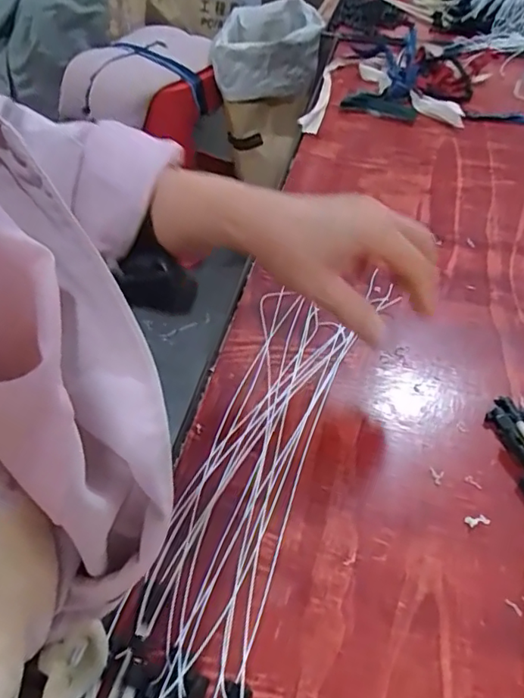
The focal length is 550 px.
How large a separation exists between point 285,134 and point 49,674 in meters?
1.324

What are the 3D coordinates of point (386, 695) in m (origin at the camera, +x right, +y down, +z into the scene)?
(0.067, 0.186, 0.292)

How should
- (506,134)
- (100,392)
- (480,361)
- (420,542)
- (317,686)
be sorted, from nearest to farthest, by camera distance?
(100,392)
(317,686)
(420,542)
(480,361)
(506,134)

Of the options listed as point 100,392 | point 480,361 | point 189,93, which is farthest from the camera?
point 189,93

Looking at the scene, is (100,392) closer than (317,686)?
Yes

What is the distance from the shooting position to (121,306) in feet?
0.704

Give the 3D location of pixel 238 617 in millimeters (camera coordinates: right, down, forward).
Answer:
(-13, 156, 318)

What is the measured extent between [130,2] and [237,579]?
163.0 cm

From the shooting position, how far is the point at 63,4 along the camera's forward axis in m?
1.414

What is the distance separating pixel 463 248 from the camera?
57.7 centimetres

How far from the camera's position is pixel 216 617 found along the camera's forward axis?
315mm

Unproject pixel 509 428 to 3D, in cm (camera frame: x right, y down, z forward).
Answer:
(18.5, 5.9, 40.6)

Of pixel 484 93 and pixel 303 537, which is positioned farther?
pixel 484 93

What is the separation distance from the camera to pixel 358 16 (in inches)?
44.04

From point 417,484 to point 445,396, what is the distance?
0.280 feet

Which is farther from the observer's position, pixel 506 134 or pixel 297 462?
pixel 506 134

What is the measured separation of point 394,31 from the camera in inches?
40.64

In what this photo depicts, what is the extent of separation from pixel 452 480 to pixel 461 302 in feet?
0.654

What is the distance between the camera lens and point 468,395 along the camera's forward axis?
1.413ft

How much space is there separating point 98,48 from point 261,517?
4.804 feet

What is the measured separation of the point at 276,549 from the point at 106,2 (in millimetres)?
1538

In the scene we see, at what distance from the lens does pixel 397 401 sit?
433mm

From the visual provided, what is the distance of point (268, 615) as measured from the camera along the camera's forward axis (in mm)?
317
